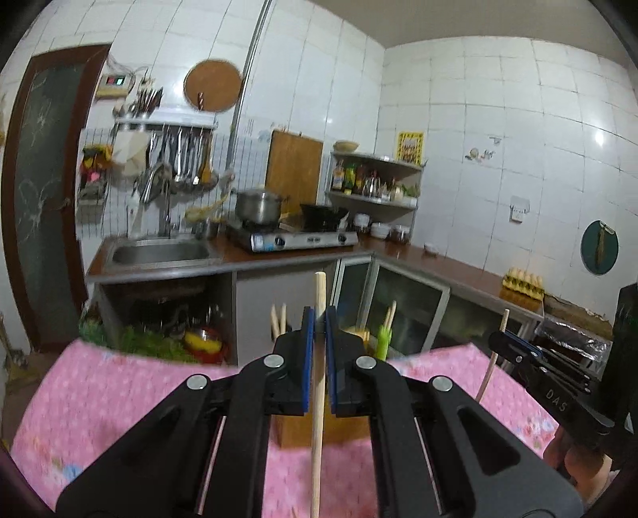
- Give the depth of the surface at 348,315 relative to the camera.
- The surface at 348,315 has a depth from the camera of 160 centimeters.
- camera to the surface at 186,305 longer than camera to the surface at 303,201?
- no
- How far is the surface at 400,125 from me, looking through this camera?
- In camera coordinates, the surface at 400,125 has a depth of 189 centimeters.
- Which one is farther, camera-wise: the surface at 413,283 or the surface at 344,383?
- Between the surface at 413,283 and the surface at 344,383, the greater distance from the camera belongs to the surface at 413,283.
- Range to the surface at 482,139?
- The camera's distance to the surface at 482,139 comes out to 138 centimeters.
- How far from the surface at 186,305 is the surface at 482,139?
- Measured point to point, the surface at 482,139 and the surface at 186,305 are 226 centimeters apart.
